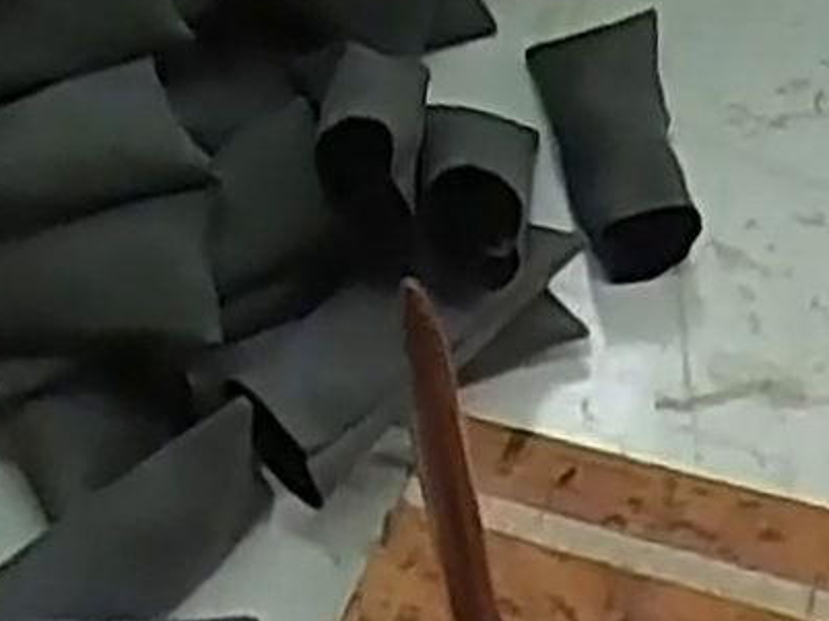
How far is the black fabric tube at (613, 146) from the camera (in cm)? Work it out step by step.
Edge pixels: (585, 30), (659, 276)
Actual span ≈ 7.8 cm
Apparent span = √((659 - 585)² + (276 - 30)²) = 257 px
Focal length ≈ 1630 px
Depth = focal length × actual span / apparent span = 1630 × 7.8 / 257 = 49.5 cm
